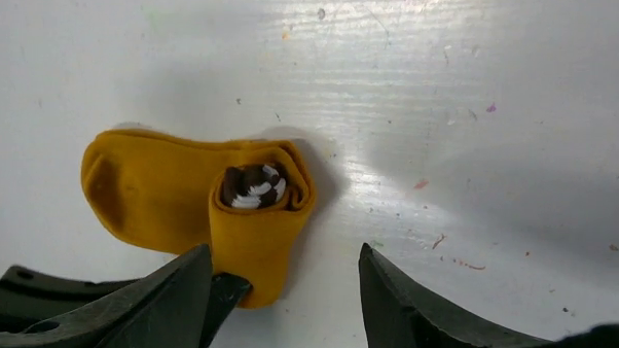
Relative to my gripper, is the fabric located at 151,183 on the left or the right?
left
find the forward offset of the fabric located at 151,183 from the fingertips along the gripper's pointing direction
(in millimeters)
99 millimeters
